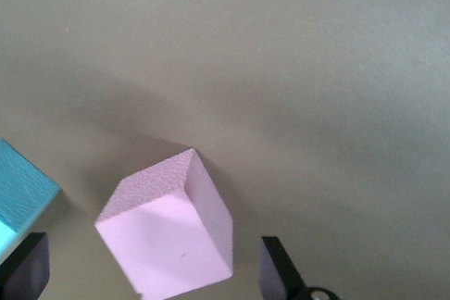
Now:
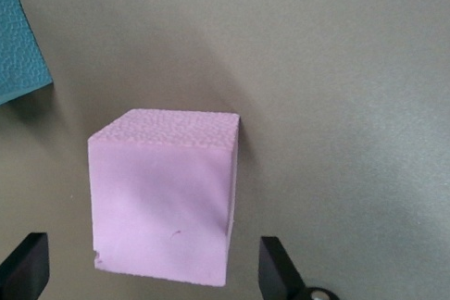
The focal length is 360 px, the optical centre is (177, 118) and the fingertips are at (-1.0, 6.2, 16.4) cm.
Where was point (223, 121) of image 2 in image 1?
[181, 162]
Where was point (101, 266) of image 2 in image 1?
out of view
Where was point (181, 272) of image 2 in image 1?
[199, 280]
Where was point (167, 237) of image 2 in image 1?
[178, 262]
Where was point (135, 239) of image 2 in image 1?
[159, 273]
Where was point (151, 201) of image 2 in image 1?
[156, 243]
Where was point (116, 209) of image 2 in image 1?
[137, 260]
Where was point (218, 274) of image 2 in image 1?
[223, 270]
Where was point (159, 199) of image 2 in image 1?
[160, 239]
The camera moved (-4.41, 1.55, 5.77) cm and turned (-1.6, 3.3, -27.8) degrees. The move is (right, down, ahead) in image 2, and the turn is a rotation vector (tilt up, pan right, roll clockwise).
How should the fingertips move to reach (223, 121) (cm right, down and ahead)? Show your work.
Match in image 1: (181, 162)
Lens distortion: small
With the camera's turn undone = (181, 162) rotated by (1.6, -3.3, 27.8) degrees = (142, 144)
Shift in x = 142 − 223 = -81 px
Pixels from centre = 142 − 177 = -35 px
Depth = (focal length × move right − pixels from centre × move ahead) ÷ shift = (360 × (-4.41) − (-35) × 5.77) ÷ (-81) = (-1587.6 − (-201.95)) ÷ (-81) = -1385.65 ÷ (-81) = 17.1 cm
Right of the camera = (x − centre x) × depth ÷ focal length = (223 − 177) × 17.1 ÷ 360 = 2.2 cm
Down from the camera = (y − centre y) × depth ÷ focal length = (121 − 118) × 17.1 ÷ 360 = 0.1 cm
Offset = (right, down, depth) − fingertips = (2.2, 0.1, 17.1) − (-1.0, 6.2, 16.4) = (3.2, -6.1, 0.7) cm
Between the fingers? no
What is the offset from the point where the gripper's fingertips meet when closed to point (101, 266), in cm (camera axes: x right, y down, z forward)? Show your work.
Match in image 1: out of view, so can't triangulate
Estimated depth ≈ 16.2 cm
Right of the camera = (x − centre x) × depth ÷ focal length = (101 − 177) × 16.2 ÷ 360 = -3.4 cm
Down from the camera = (y − centre y) × depth ÷ focal length = (266 − 118) × 16.2 ÷ 360 = 6.7 cm
Offset = (right, down, depth) − fingertips = (-3.4, 6.7, 16.2) − (-1.0, 6.2, 16.4) = (-2.4, 0.5, -0.2) cm
Between the fingers? maybe
